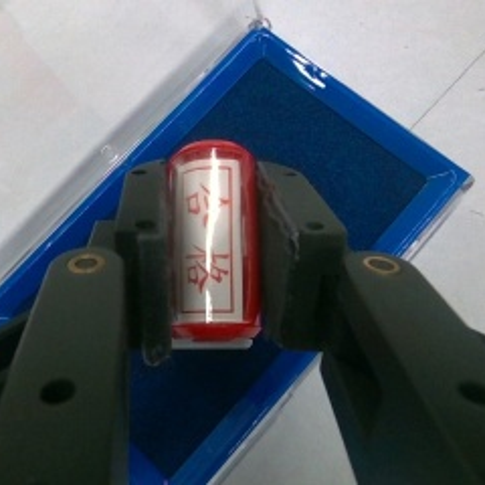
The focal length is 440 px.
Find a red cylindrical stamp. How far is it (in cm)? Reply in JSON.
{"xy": [211, 166], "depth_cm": 10.6}
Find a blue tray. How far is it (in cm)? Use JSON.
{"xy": [267, 104], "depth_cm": 14.2}
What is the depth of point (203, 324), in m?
0.099
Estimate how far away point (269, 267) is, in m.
0.098
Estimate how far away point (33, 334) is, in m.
0.063
